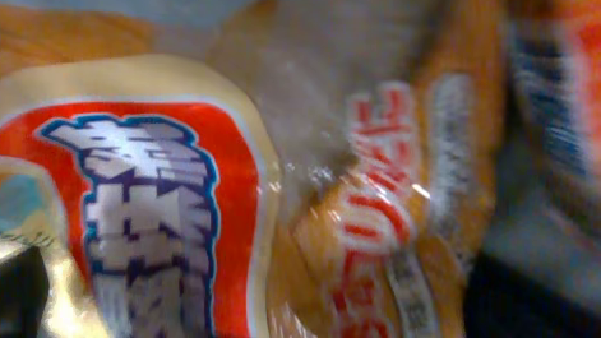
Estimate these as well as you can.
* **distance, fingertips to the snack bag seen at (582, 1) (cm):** 7.8
